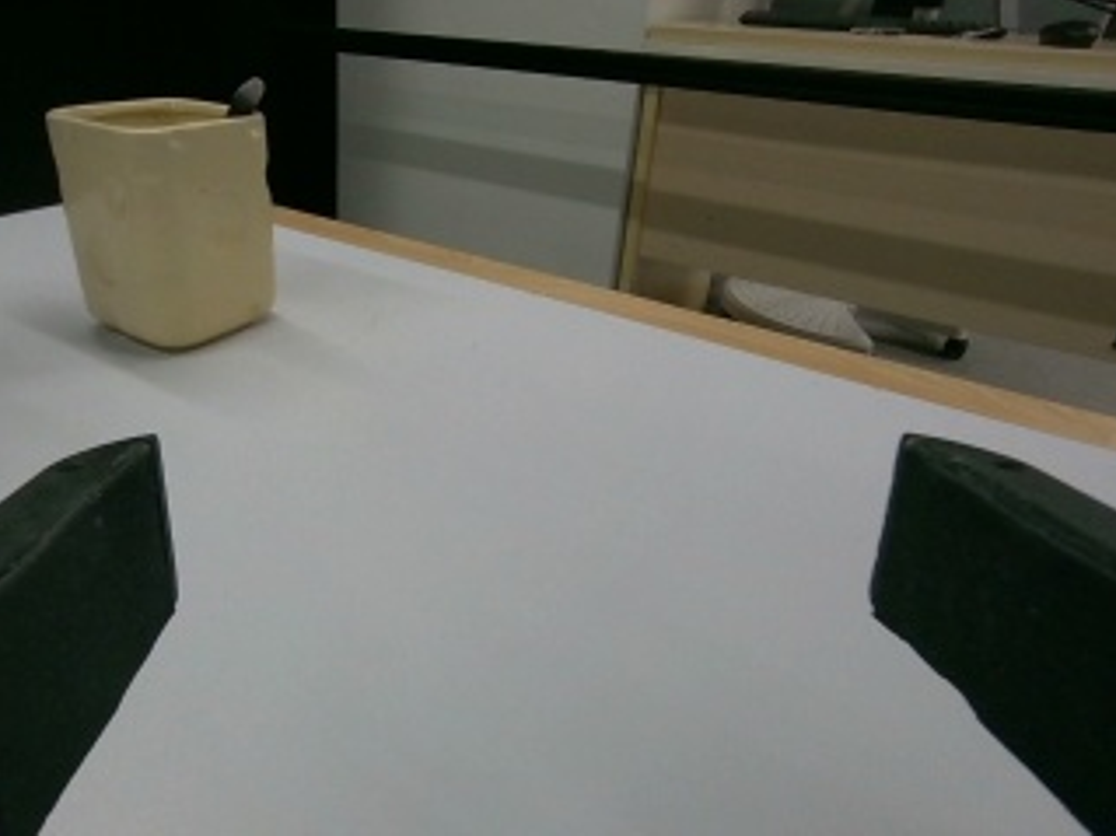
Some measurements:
- the cream square ceramic cup width: 97 mm
